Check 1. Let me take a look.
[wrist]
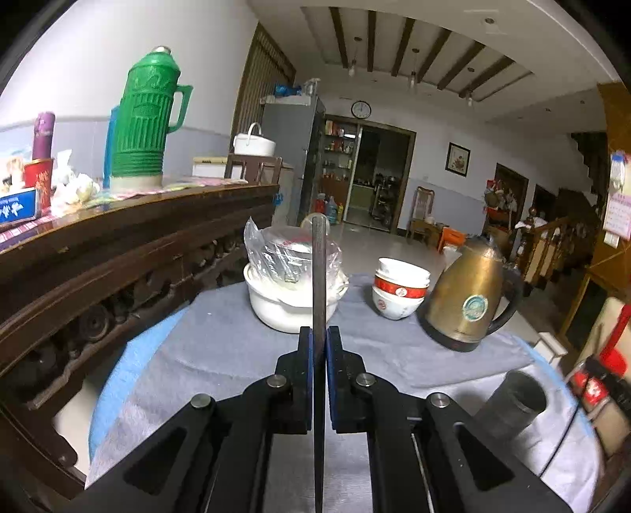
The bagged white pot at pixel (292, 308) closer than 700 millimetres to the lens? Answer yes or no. Yes
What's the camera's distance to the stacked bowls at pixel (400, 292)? In camera coordinates, the stacked bowls at pixel (400, 292) have a depth of 440 millimetres.
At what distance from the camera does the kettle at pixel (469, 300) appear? The kettle at pixel (469, 300) is at a depth of 379 millimetres.
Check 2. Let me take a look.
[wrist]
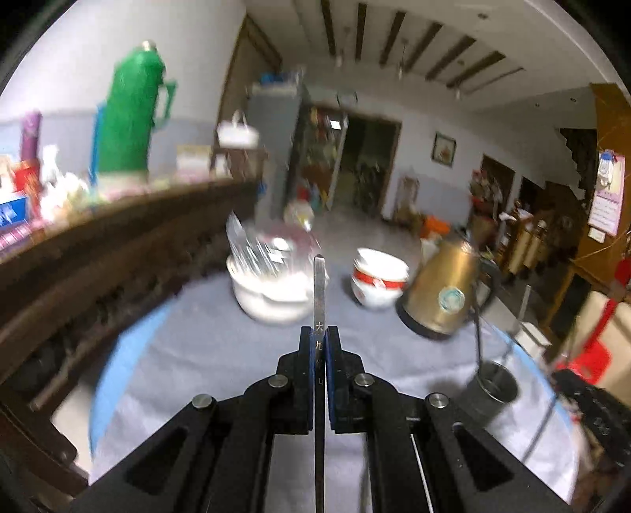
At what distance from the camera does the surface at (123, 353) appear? The surface at (123, 353) has a depth from the camera of 257 millimetres.
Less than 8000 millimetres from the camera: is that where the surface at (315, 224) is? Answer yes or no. Yes
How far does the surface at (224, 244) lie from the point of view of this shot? The depth of the surface at (224, 244) is 673 millimetres.
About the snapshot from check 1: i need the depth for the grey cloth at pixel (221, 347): The grey cloth at pixel (221, 347) appears at a camera distance of 335 millimetres.
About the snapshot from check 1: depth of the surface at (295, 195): Along the camera's viewing axis, the surface at (295, 195) is 2688 millimetres out.
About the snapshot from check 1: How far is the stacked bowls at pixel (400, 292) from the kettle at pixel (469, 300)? The distance from the stacked bowls at pixel (400, 292) to the kettle at pixel (469, 300) is 137 millimetres.
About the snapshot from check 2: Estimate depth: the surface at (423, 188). The estimated depth of the surface at (423, 188) from the camera is 4162 millimetres.
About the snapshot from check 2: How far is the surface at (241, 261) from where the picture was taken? As far as I can tell, the surface at (241, 261) is 378 millimetres from the camera.
